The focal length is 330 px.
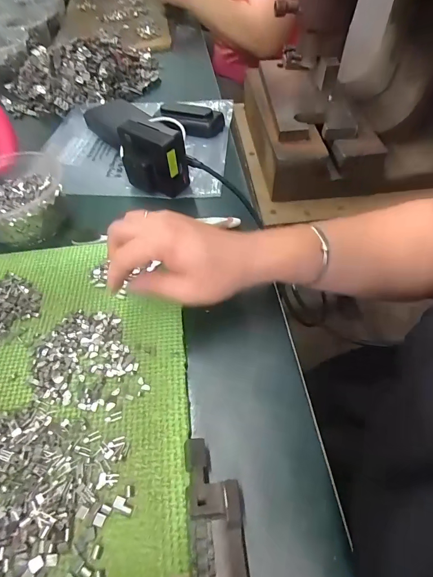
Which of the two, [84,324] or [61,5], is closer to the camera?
[84,324]

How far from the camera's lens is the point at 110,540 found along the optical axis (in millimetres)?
197

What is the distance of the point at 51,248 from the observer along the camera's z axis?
353 mm

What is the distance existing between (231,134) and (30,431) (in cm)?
46.2

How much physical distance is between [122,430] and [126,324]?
89mm

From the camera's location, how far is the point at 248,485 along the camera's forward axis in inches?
8.52

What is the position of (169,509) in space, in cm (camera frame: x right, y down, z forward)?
(-3.0, 13.9, 20.4)

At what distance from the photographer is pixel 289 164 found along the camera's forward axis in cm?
36.7

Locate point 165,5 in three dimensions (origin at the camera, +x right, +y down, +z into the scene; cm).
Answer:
(-13.5, -74.8, 86.4)

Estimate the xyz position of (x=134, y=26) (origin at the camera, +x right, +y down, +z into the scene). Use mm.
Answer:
(-206, -659, 822)

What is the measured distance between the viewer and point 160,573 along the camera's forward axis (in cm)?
18.5

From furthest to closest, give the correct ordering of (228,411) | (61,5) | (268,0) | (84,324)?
(61,5), (268,0), (84,324), (228,411)

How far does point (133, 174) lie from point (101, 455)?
1.032 feet

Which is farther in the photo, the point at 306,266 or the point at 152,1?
the point at 152,1

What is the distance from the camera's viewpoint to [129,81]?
23.14 inches

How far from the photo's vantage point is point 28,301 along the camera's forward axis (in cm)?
30.6

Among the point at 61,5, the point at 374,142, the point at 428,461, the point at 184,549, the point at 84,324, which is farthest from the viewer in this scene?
the point at 61,5

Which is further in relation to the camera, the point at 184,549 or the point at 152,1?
the point at 152,1

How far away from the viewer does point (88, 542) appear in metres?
0.194

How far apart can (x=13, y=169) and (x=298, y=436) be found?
1.381 ft

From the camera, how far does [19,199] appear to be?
0.377m

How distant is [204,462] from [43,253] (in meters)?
0.270

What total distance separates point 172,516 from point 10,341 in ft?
0.653
